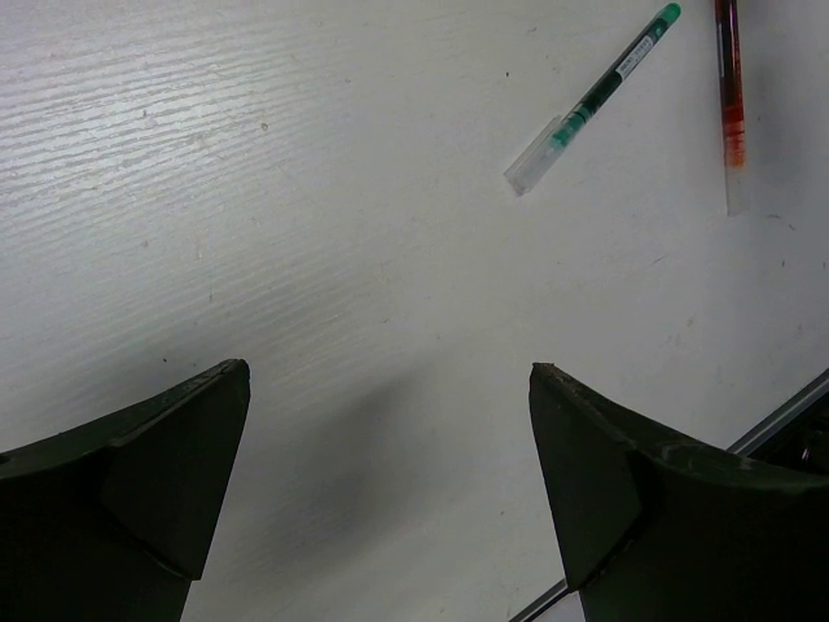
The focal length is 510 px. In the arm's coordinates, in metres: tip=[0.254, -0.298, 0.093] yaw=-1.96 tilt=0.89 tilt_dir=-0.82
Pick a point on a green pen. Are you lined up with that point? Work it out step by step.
Green pen: at (525, 174)
Spot straight below the gripper: (310, 337)
Offset right in the picture ≈ 0.109 m
Offset up in the picture ≈ 0.077 m
Picture right, in the arm's axes = (cos(yaw), sin(yaw)) = (cos(-1.96), sin(-1.96)) = (-0.379, -0.925)
Picture up, in the arm's axes = (-sin(yaw), cos(yaw)) = (0.925, -0.379)
Move = offset right * picture right + offset up * picture up = 0.109 * (-0.379, -0.925) + 0.077 * (0.925, -0.379) = (0.030, -0.130) m
Goal = tip + move = (0.254, -0.298) + (0.030, -0.130) = (0.284, -0.428) m
Distance to move = sqrt(0.030^2 + (-0.130)^2) = 0.133 m
Lined up (within 0.02 m)? 0.133 >= 0.02, so no
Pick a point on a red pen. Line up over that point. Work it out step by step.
Red pen: at (732, 139)
Spot straight below the gripper: (310, 337)
Offset right in the picture ≈ 0.262 m
Offset up in the picture ≈ 0.110 m
Picture right, in the arm's axes = (cos(yaw), sin(yaw)) = (cos(-1.96), sin(-1.96)) = (-0.379, -0.925)
Picture up, in the arm's axes = (-sin(yaw), cos(yaw)) = (0.925, -0.379)
Move = offset right * picture right + offset up * picture up = 0.262 * (-0.379, -0.925) + 0.110 * (0.925, -0.379) = (0.002, -0.284) m
Goal = tip + move = (0.254, -0.298) + (0.002, -0.284) = (0.256, -0.582) m
Distance to move = sqrt(0.002^2 + (-0.284)^2) = 0.284 m
Lined up before the move (within 0.02 m)? 0.284 >= 0.02, so no
